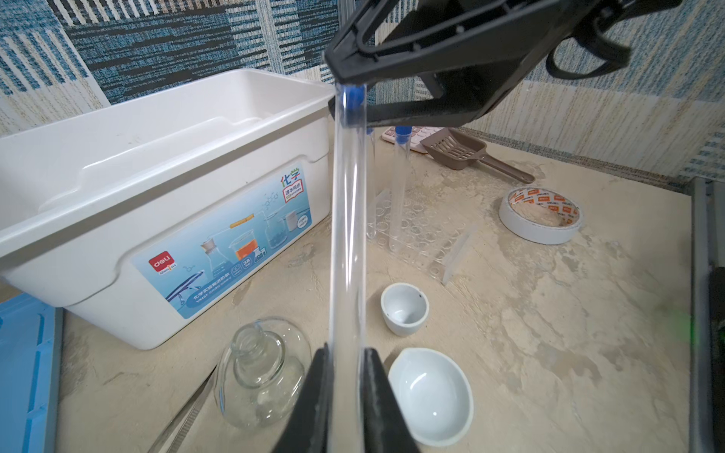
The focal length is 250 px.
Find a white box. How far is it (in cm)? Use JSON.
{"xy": [137, 178], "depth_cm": 17.9}
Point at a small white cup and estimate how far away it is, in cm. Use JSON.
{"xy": [404, 301], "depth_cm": 26.3}
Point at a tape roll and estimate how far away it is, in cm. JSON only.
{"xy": [540, 233], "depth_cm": 32.1}
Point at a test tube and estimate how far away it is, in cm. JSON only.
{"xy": [348, 382], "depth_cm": 8.7}
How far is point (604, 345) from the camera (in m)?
0.24
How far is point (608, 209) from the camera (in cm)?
36.3
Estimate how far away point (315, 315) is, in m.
0.28
